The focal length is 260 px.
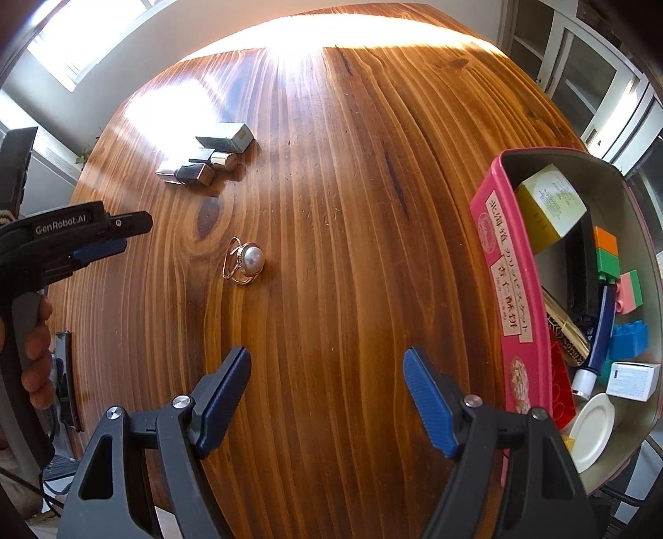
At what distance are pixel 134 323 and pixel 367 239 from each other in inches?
9.49

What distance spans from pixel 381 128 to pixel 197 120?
25.8 centimetres

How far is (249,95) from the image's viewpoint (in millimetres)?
259

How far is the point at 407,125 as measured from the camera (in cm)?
19.7

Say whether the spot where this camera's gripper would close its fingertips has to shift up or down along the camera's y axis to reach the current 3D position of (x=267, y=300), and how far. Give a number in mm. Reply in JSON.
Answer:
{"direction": "up", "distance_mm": 25}

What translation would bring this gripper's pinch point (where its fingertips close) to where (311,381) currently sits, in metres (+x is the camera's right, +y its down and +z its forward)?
(-0.011, 0.029, 0.032)

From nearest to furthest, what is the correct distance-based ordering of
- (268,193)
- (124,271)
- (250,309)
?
(250,309), (268,193), (124,271)

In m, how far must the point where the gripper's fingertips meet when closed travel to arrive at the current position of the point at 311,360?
0.040

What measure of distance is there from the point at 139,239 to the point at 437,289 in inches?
11.93

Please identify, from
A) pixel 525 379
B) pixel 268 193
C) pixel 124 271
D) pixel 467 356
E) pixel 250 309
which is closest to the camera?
pixel 525 379

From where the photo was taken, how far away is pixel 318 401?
0.515 ft

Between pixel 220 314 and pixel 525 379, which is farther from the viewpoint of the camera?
pixel 220 314

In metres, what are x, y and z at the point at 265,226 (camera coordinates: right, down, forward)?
(-0.049, -0.046, 0.197)

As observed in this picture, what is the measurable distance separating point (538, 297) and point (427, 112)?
205 millimetres

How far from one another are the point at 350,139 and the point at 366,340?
172 millimetres

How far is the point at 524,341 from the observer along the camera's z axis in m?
0.106

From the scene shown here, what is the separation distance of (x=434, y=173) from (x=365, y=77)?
0.168 m

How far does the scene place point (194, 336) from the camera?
187mm

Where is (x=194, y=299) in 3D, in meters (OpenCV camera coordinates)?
(-0.112, 0.013, 0.195)

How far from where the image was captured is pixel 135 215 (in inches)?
5.87

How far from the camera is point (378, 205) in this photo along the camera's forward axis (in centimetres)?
18.2

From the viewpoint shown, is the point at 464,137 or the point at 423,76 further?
the point at 423,76

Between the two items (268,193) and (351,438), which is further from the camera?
(268,193)

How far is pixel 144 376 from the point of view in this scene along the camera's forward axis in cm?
18.9

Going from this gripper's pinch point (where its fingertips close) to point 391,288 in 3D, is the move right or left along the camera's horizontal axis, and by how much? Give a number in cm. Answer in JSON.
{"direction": "right", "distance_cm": 4.2}

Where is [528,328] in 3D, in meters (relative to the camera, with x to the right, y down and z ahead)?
(0.107, 0.024, 0.102)

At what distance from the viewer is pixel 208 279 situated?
196 millimetres
